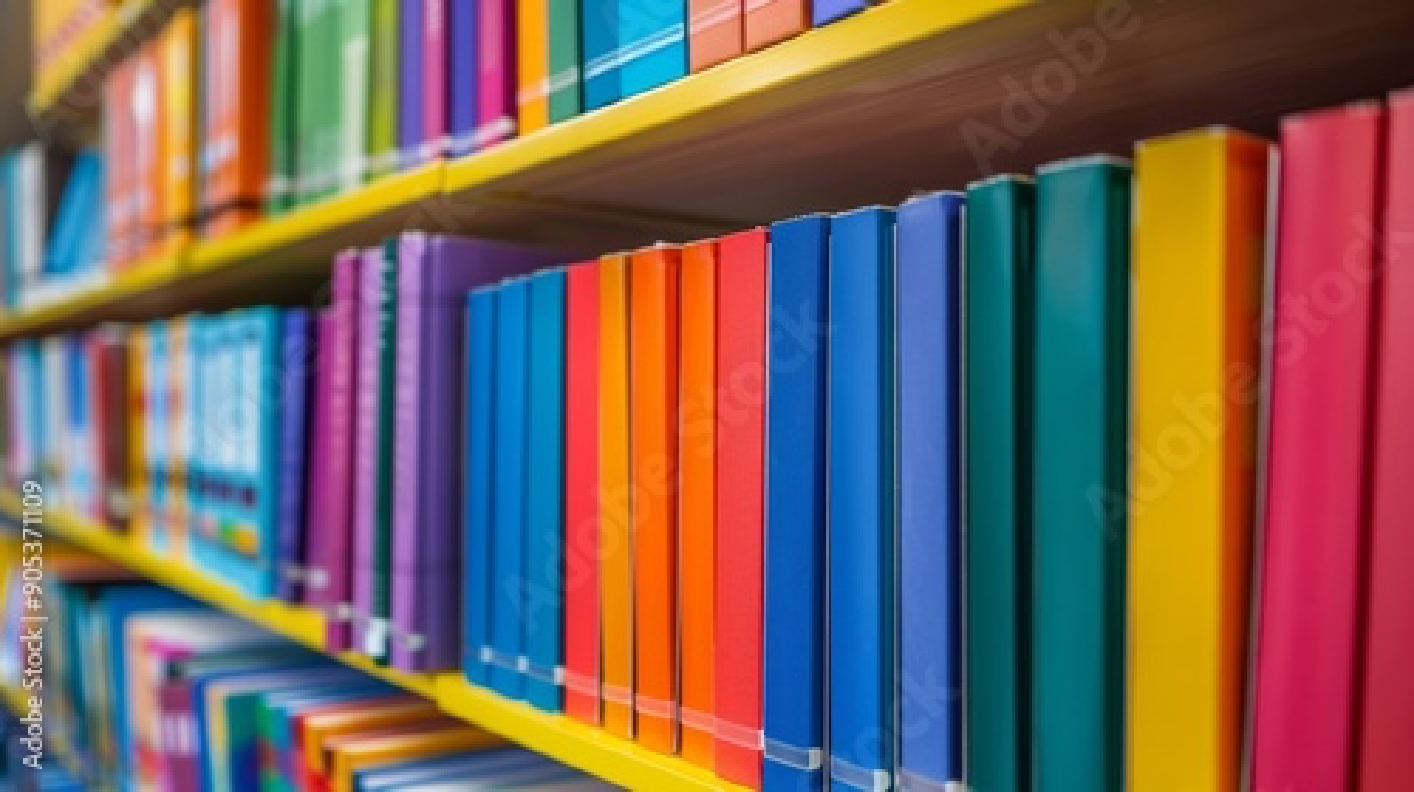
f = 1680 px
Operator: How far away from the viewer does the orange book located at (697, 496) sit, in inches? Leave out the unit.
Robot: 31.5
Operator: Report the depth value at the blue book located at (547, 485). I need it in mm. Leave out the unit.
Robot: 888
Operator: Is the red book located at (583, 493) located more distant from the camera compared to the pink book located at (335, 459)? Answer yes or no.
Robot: no
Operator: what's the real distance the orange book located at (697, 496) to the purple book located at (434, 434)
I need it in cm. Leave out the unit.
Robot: 22.3
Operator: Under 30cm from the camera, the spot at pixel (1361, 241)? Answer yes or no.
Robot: no
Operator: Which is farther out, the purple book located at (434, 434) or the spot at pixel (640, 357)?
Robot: purple book located at (434, 434)
